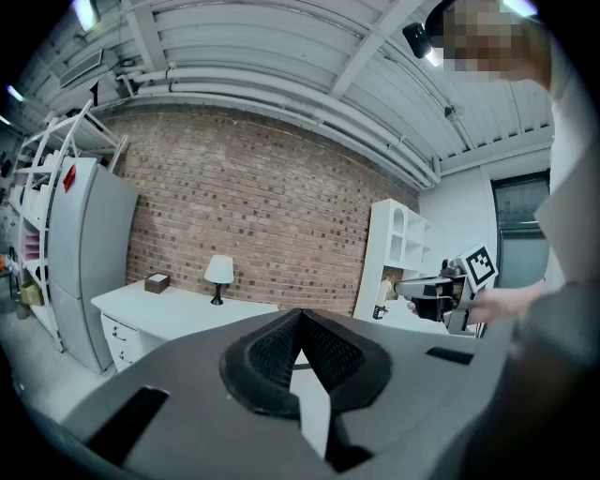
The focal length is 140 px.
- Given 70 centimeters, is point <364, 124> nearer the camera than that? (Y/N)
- N.
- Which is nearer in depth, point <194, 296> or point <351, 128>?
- Point <194, 296>.
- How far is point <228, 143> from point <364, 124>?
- 129.7 centimeters.
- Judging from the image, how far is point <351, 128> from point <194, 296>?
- 206.5 centimeters.
